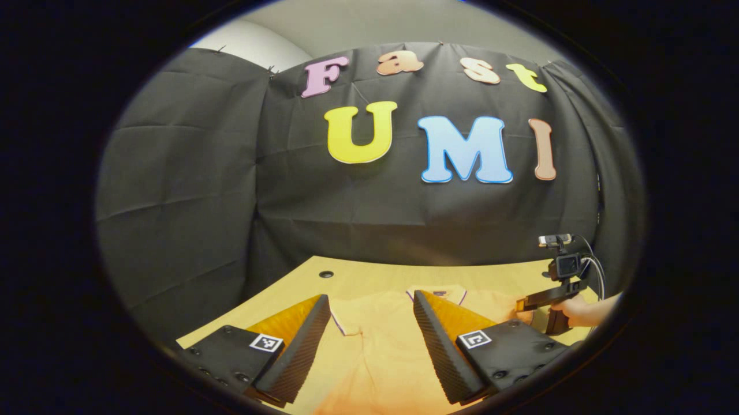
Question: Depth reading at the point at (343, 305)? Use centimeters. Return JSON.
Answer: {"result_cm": 47.5}

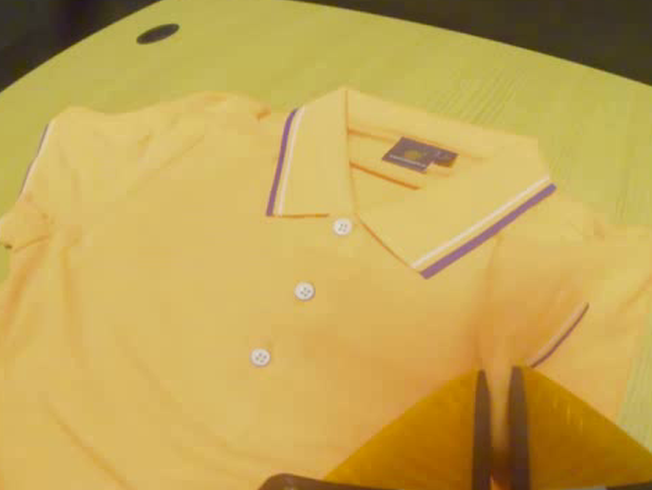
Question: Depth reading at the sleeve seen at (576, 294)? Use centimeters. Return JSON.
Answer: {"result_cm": 17.9}

